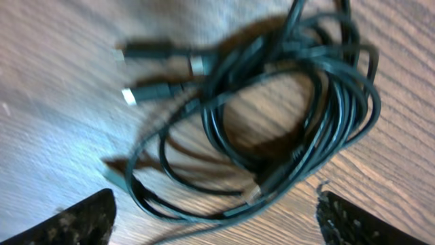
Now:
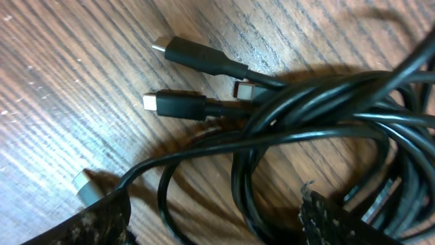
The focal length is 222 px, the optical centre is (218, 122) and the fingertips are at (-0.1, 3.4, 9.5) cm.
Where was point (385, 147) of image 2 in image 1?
[316, 76]
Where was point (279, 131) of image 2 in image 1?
[227, 88]
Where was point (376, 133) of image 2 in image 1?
[302, 67]
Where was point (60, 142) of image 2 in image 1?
[74, 143]
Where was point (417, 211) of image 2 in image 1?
[355, 116]
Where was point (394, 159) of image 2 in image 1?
[328, 83]
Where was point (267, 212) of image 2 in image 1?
[249, 150]
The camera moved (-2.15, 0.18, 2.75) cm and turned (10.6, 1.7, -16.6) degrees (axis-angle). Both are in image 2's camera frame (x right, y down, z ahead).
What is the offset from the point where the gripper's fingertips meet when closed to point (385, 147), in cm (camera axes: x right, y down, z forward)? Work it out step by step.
Same point in image 1: (316, 76)
Lens distortion: small
Without the rotation = (316, 76) rotated by (-10.6, -1.7, 16.6) degrees = (310, 146)
Shift in x = 310 - 385 = -75 px
Pixels from centre = 310 - 218 = 92 px
Depth = (focal length * move right - pixels from centre * move ahead) / shift = (222 * (-2.15) - 92 * 2.75) / (-75) = (-477.3 - 253) / (-75) = -730.3 / (-75) = 9.7 cm
Right of the camera = (x - centre x) * depth / focal length = (385 - 218) * 9.7 / 222 = 7.3 cm
Down from the camera = (y - centre y) * depth / focal length = (147 - 122) * 9.7 / 222 = 1.1 cm
Offset = (right, down, depth) - fingertips = (7.3, 1.1, 9.7) - (-0.1, 3.4, 9.5) = (7.4, -2.3, 0.2) cm
Would closing now pinch that exact spot? no
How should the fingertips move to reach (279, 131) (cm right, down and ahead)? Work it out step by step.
Same point in image 1: (227, 88)
Lens distortion: small
Without the rotation = (227, 88) rotated by (-10.6, -1.7, 16.6) degrees = (224, 132)
Shift in x = 224 - 279 = -55 px
Pixels from centre = 224 - 218 = 6 px
Depth = (focal length * move right - pixels from centre * move ahead) / shift = (222 * (-2.15) - 6 * 2.75) / (-55) = (-477.3 - 16.5) / (-55) = -493.8 / (-55) = 9.0 cm
Right of the camera = (x - centre x) * depth / focal length = (279 - 218) * 9.0 / 222 = 2.5 cm
Down from the camera = (y - centre y) * depth / focal length = (131 - 122) * 9.0 / 222 = 0.4 cm
Offset = (right, down, depth) - fingertips = (2.5, 0.4, 9.0) - (-0.1, 3.4, 9.5) = (2.6, -3.0, -0.5) cm
Would closing now pinch that exact spot? no
